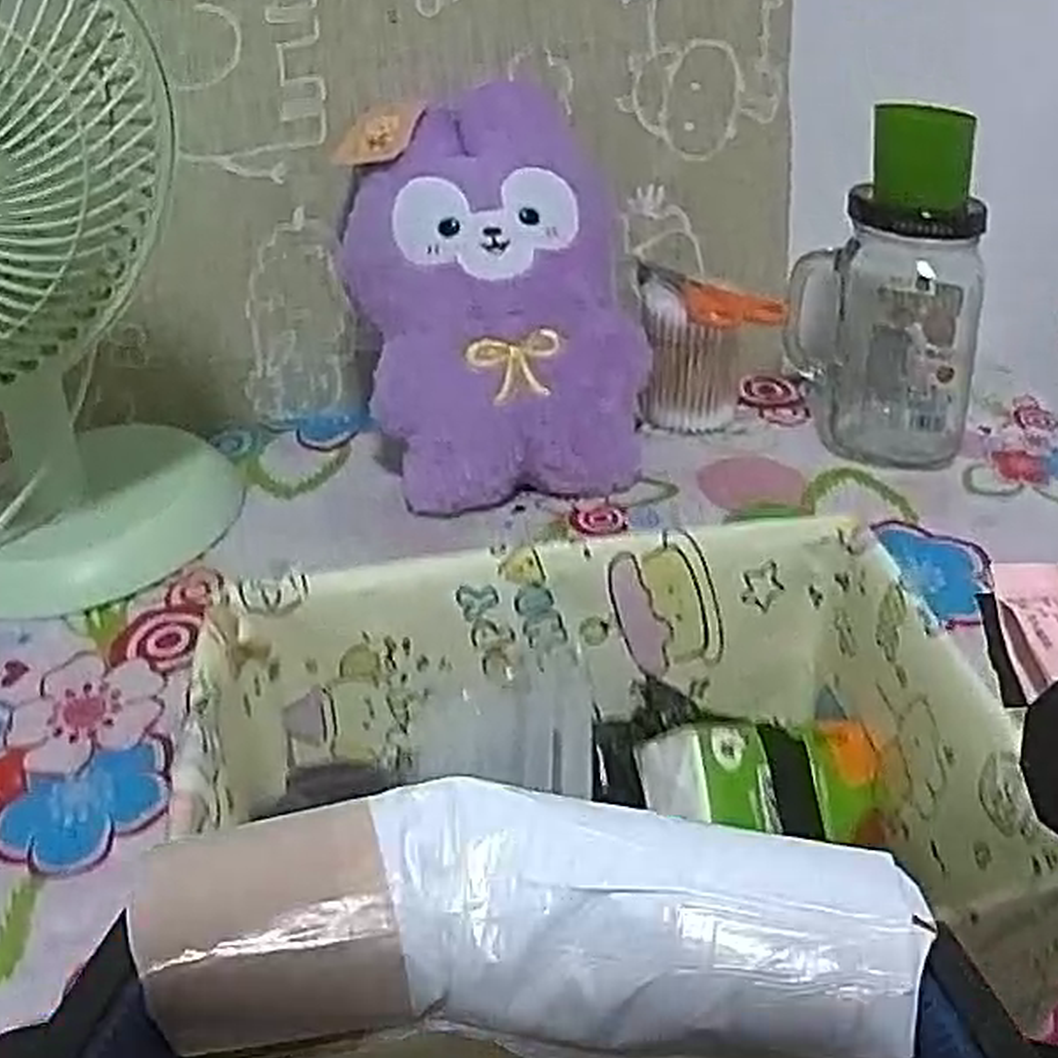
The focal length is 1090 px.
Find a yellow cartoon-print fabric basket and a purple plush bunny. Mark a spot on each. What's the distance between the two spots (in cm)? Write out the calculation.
Yellow cartoon-print fabric basket: at (775, 618), depth ≈ 32.8 cm
Purple plush bunny: at (481, 245), depth ≈ 49.6 cm
Offset across the image ≈ 20.7 cm
Depth offset = 49.6 − 32.8 = 16.8 cm
Distance = √(offset across the image² + depth offset²) = √(20.7² + 16.8²) = 26.7 cm
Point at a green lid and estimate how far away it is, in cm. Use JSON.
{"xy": [921, 166], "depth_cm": 46.5}
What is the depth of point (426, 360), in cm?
50.3
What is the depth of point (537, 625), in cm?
31.7
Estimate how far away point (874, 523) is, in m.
0.51
